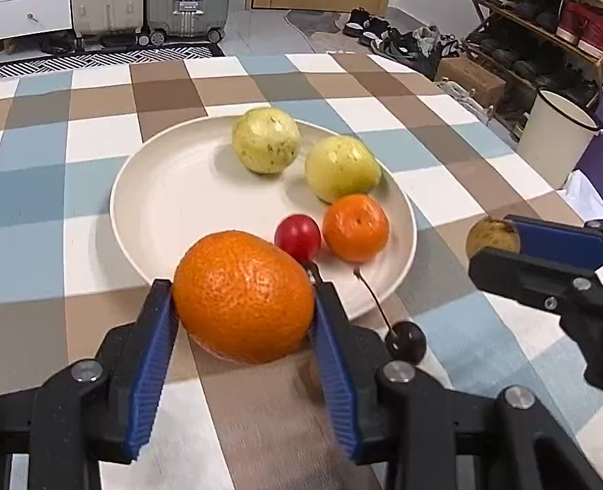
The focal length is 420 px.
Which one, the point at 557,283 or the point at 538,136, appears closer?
the point at 557,283

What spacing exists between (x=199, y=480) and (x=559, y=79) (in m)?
1.98

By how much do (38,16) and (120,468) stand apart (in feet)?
6.10

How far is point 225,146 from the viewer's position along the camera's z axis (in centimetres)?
38.1

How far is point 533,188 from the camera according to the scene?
46.0 centimetres

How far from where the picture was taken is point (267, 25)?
84.87 inches

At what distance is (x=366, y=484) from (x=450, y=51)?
2.30 m

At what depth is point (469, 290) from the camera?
0.33m

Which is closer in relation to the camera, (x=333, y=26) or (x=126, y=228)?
(x=126, y=228)

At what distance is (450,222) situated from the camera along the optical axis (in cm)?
38.7

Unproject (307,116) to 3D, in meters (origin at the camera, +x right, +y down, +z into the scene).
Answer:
(0.009, -0.150, 0.472)

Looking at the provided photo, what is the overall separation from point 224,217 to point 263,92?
0.23m

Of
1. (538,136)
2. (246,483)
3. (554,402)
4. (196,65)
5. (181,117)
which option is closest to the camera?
(246,483)

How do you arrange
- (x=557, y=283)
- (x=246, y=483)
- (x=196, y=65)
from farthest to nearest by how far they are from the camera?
1. (x=196, y=65)
2. (x=246, y=483)
3. (x=557, y=283)

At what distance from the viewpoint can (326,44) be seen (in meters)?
2.10

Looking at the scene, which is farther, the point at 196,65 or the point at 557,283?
the point at 196,65

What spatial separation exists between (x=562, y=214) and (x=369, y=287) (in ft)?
1.02

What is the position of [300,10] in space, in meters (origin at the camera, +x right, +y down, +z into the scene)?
(0.033, -1.562, 2.485)

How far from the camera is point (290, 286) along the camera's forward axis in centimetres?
11.6

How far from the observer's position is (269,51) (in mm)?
1874

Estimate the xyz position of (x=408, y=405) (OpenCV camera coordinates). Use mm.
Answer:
(21, 31, 74)

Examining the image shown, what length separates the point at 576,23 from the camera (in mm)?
1266

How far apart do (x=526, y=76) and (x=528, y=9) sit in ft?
1.04
